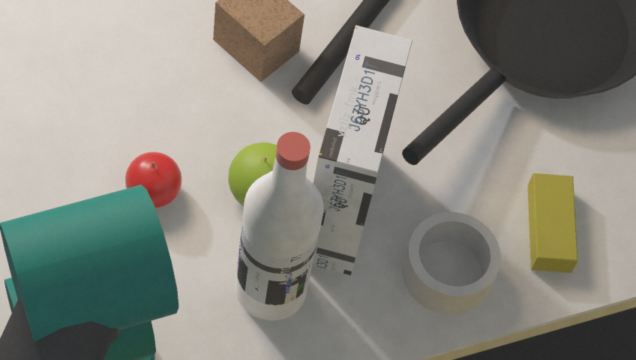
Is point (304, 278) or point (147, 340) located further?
point (304, 278)

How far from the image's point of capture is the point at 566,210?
168.9 cm

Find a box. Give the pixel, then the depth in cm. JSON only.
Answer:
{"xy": [356, 142], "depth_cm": 147.4}

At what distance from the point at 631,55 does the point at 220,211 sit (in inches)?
20.49

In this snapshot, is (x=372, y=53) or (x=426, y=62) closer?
(x=372, y=53)

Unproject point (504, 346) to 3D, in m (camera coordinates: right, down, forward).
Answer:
(0.305, 0.272, 2.552)

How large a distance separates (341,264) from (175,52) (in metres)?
0.327

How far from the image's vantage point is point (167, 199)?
1649 millimetres

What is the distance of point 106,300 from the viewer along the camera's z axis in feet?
3.956

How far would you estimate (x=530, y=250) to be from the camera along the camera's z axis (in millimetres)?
1692

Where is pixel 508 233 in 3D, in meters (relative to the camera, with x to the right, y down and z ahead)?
(0.208, 0.059, 1.704)

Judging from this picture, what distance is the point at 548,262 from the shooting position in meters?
1.666

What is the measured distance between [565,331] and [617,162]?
2.824 feet

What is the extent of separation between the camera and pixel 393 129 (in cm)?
175.4

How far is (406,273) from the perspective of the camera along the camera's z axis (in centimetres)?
164.9

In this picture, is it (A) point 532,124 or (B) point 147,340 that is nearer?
(B) point 147,340

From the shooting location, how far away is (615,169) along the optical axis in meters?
1.755

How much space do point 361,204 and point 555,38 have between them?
0.432 m

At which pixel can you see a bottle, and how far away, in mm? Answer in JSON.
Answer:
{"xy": [279, 234], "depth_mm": 1460}
